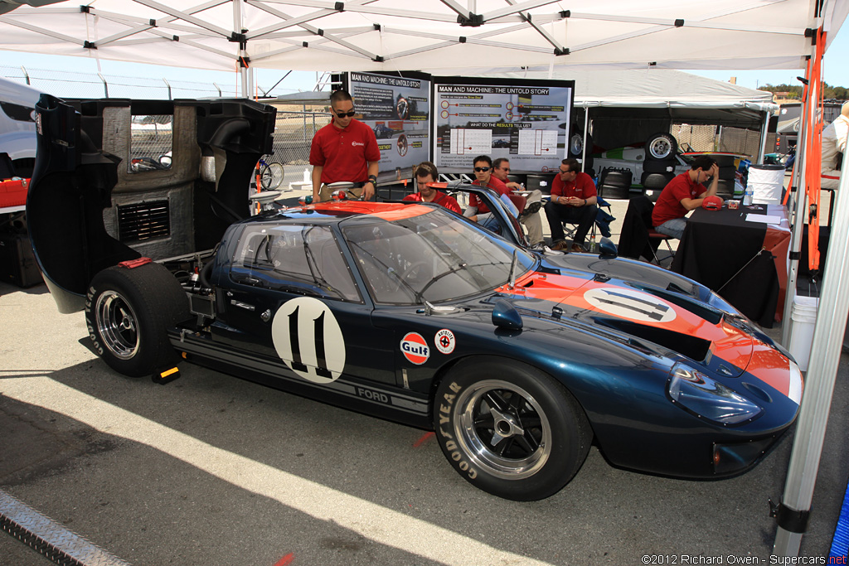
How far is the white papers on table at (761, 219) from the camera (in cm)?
570.3
